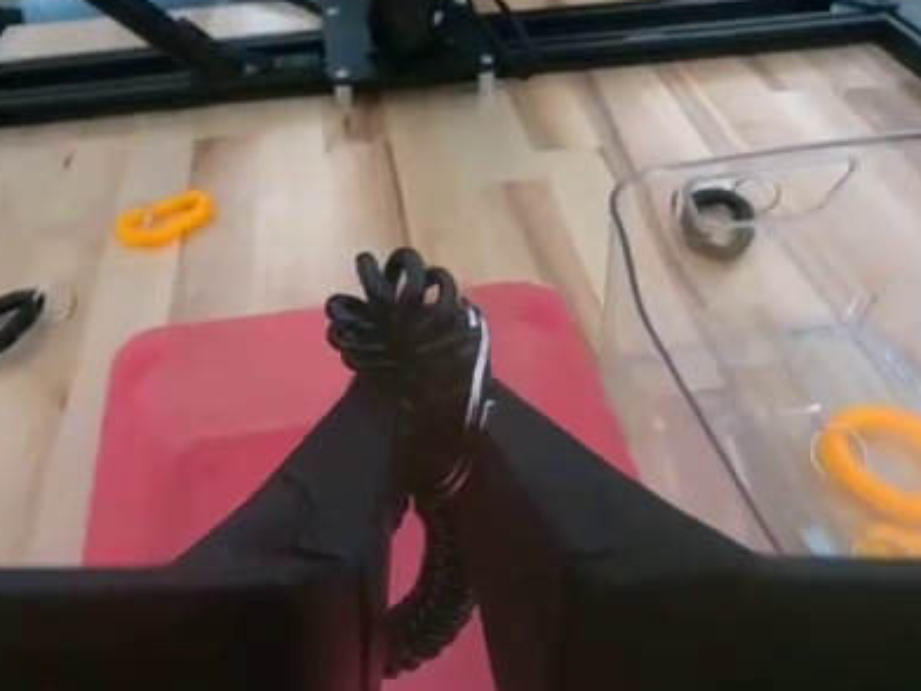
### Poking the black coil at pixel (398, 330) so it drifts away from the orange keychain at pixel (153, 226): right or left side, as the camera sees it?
left

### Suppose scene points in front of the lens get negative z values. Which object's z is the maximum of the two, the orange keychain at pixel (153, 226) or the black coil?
the black coil

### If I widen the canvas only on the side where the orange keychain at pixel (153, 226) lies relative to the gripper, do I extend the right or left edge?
left

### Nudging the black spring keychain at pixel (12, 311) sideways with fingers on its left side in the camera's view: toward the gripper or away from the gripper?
toward the gripper

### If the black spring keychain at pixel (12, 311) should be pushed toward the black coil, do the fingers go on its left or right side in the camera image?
left

